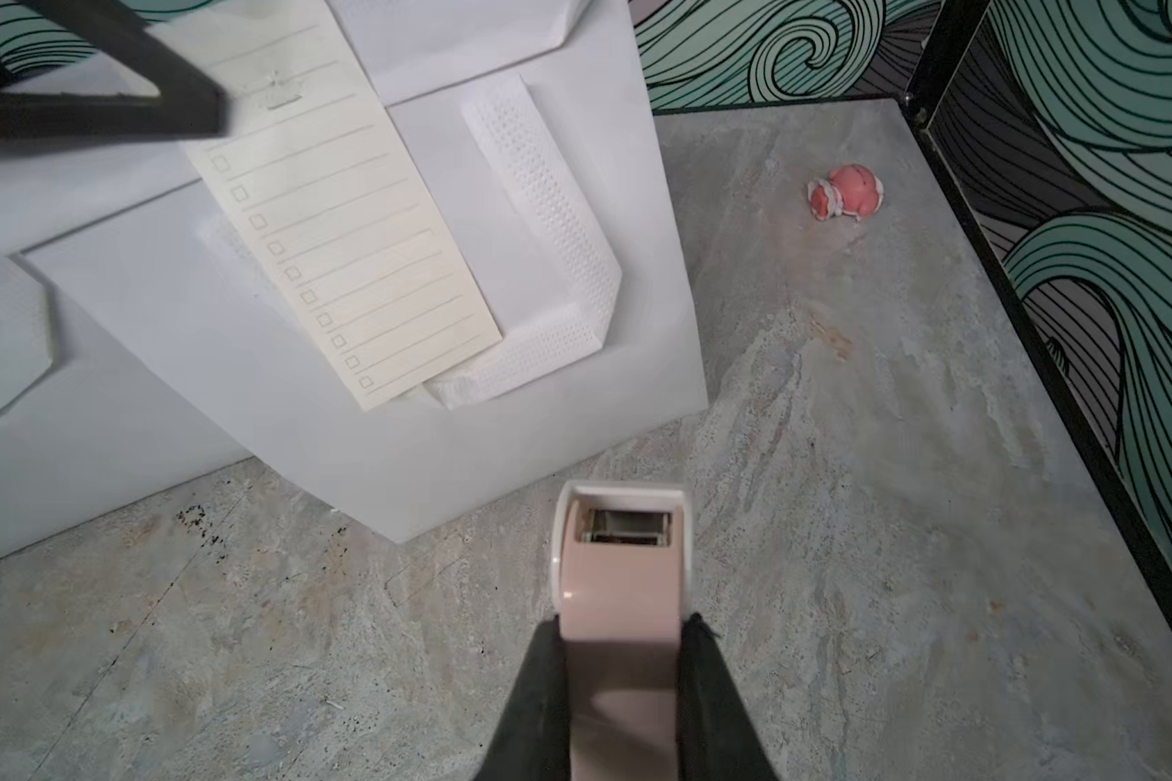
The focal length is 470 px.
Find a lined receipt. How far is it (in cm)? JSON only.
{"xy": [310, 173], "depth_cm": 17.2}
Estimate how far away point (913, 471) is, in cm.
34.6
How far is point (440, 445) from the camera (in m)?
0.275
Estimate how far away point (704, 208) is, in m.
0.478
